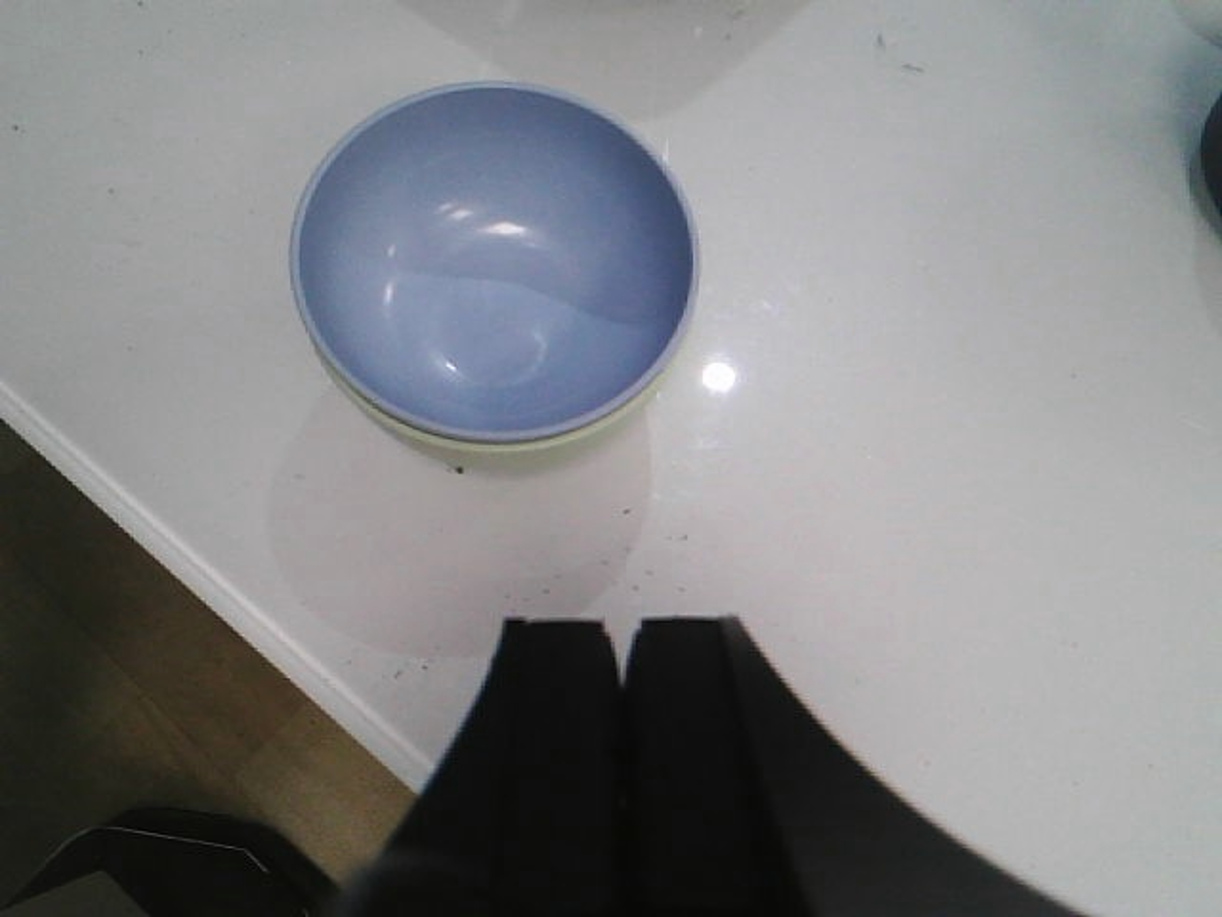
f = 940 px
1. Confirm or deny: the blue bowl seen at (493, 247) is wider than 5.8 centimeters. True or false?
true
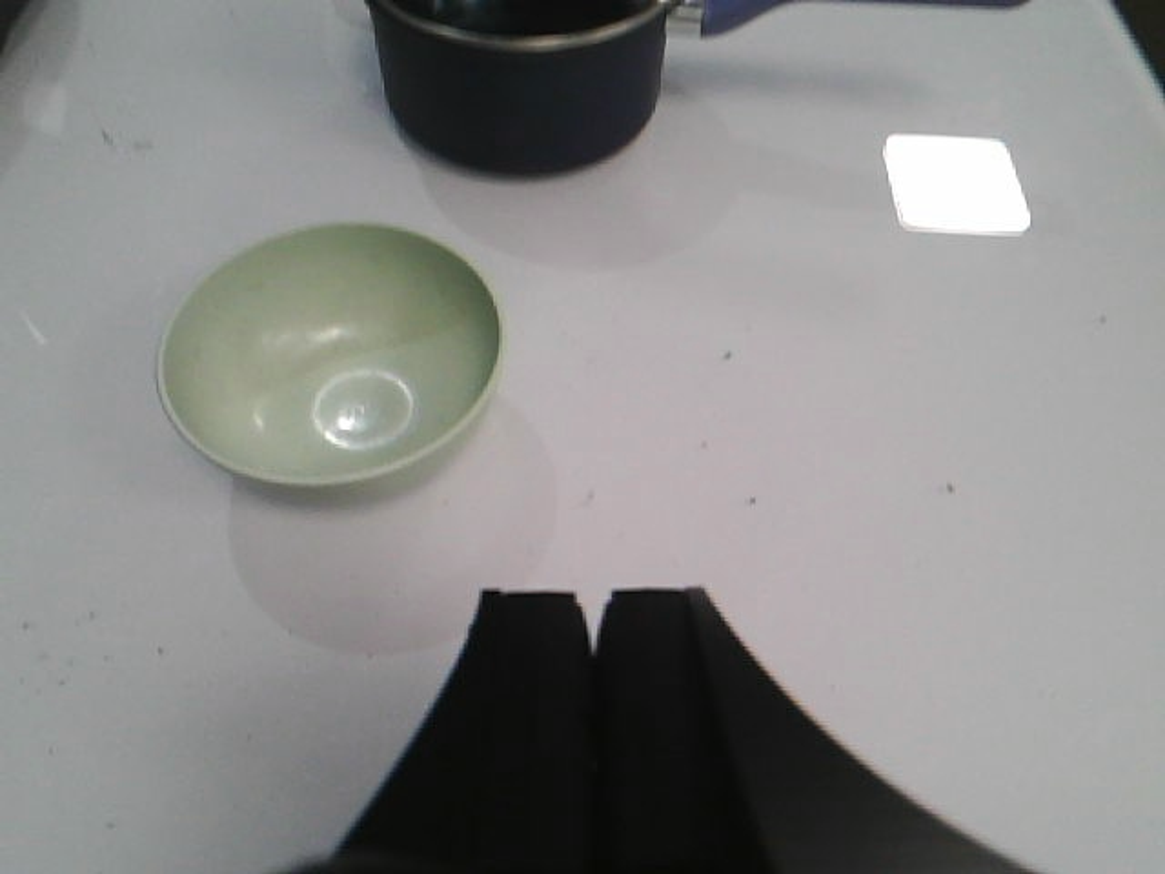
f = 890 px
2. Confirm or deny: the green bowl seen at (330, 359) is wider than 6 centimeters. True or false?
true
